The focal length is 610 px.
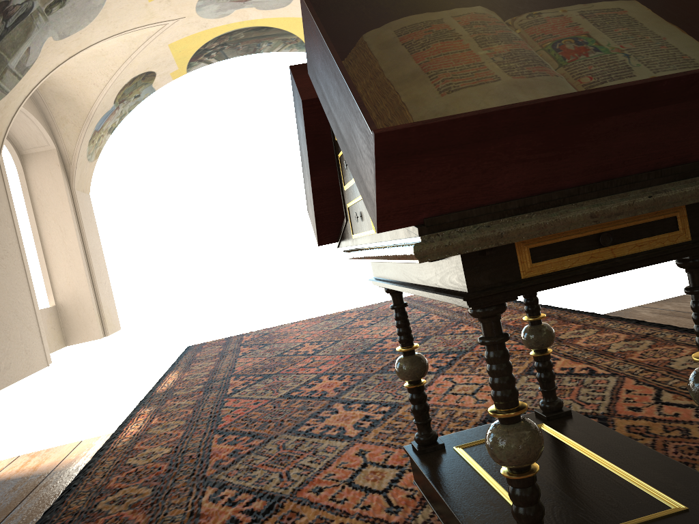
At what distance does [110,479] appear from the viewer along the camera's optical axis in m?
3.93

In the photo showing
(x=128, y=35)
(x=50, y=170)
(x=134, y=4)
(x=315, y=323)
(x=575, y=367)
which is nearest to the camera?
(x=575, y=367)

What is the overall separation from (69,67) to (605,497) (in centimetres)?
1590

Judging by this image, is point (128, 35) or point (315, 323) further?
point (128, 35)

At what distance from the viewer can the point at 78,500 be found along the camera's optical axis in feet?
12.0

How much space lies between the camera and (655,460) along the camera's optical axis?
222cm

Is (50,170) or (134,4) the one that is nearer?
(134,4)

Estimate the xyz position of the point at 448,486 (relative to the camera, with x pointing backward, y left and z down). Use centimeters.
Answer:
(-237, -39, 83)

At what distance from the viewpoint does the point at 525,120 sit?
1285 mm

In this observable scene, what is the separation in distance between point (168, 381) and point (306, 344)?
5.78ft

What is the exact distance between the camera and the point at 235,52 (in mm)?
18275

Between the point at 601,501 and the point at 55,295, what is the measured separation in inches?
658

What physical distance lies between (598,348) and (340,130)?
369 cm

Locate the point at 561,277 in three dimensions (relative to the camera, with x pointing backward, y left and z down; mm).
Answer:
(-1553, -544, 8)

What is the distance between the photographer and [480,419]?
11.7 ft

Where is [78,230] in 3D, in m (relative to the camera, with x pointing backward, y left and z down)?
(-16.57, 7.41, -1.20)

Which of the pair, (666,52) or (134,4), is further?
(134,4)

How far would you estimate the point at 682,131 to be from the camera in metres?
1.42

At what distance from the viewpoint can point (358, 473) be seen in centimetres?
315

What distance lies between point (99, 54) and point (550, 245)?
1561cm

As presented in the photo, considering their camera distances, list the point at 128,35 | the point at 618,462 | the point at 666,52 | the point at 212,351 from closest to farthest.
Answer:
the point at 666,52, the point at 618,462, the point at 212,351, the point at 128,35

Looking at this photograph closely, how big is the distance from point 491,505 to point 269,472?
1647 millimetres

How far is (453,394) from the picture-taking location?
4.22 m
